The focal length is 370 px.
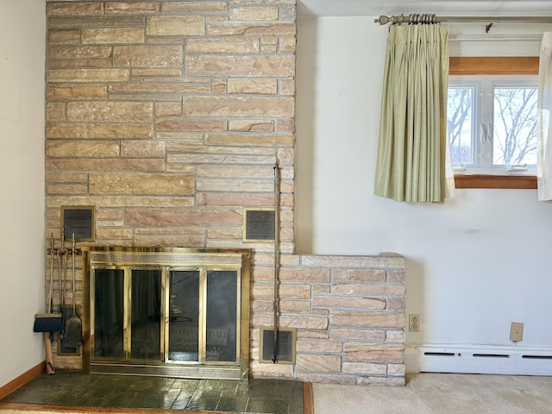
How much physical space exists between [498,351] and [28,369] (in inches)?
118

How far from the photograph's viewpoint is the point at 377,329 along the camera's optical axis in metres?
2.29

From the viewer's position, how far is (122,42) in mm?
2363

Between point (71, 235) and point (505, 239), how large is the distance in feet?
9.42

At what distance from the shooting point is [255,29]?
233 cm

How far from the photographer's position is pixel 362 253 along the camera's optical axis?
2541 mm

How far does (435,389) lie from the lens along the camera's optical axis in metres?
2.26

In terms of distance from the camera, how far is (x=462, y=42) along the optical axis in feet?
8.23

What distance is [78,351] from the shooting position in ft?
7.81

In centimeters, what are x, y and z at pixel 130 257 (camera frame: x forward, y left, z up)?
(232, 91, -32)

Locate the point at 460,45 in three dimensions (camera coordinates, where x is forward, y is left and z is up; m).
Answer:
(2.51, -1.24, 1.09)

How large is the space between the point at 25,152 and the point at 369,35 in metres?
2.31

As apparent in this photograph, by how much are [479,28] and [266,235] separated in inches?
78.2

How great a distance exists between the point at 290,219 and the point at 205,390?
3.68 ft

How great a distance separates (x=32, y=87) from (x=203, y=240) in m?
1.41

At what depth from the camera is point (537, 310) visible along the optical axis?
8.20 ft

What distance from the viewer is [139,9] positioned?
235 cm

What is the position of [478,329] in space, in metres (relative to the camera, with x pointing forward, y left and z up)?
(2.52, -1.37, -0.83)
